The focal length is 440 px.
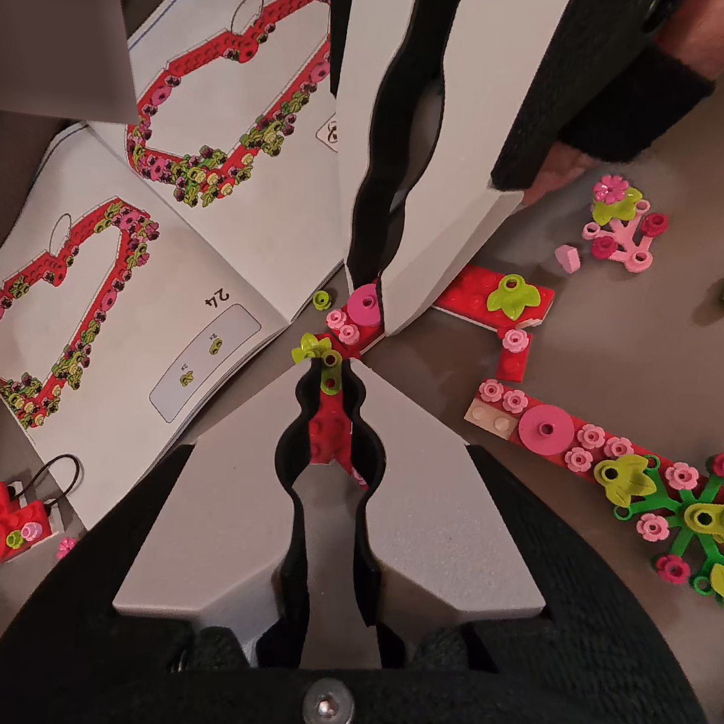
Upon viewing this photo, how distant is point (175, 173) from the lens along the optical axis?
208 mm

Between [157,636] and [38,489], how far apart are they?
7.07 inches

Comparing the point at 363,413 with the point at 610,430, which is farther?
the point at 610,430

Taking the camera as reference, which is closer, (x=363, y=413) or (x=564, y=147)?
(x=363, y=413)

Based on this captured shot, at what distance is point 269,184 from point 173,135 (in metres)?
0.060

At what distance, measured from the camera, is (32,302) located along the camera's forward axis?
0.701 ft

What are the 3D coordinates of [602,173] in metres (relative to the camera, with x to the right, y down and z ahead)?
(0.084, -0.065, 0.169)

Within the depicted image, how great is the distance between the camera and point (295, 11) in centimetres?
21.6

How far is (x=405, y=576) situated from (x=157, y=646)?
0.120 ft

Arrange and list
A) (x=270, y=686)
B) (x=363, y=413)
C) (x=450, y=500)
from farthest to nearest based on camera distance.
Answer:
1. (x=363, y=413)
2. (x=450, y=500)
3. (x=270, y=686)

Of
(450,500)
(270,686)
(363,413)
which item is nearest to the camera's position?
(270,686)

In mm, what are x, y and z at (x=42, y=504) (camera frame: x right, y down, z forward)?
(-139, 62, 176)

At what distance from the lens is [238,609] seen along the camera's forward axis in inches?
2.44

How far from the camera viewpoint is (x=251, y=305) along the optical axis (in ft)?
0.600

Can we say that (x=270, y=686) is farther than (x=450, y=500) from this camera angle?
No

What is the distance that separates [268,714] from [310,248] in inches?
6.44

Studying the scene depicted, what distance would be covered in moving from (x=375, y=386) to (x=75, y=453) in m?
0.152

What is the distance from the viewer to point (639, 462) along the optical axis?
0.130m

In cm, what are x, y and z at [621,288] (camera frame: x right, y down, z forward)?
(8.7, -2.3, 15.8)

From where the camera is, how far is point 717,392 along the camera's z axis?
0.472 ft

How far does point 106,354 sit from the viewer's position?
0.627 ft

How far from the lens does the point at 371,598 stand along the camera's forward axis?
72 mm

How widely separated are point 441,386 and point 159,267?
13.3cm
